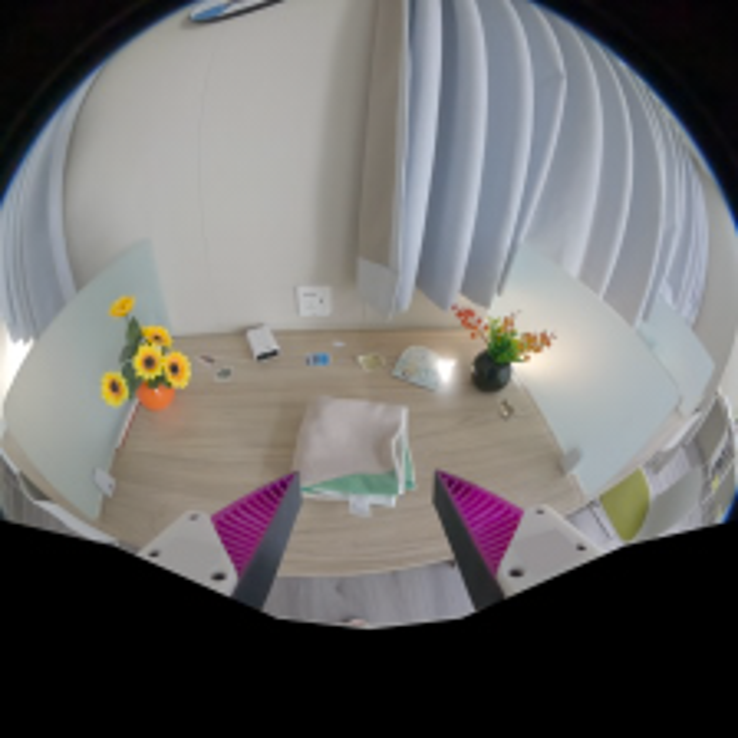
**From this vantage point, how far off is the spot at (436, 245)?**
0.591m

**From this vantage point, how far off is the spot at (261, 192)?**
0.526m

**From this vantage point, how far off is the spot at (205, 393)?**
0.585m

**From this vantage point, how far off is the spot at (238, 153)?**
0.445m

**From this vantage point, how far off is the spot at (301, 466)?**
0.447m

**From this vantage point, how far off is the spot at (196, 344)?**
0.713m

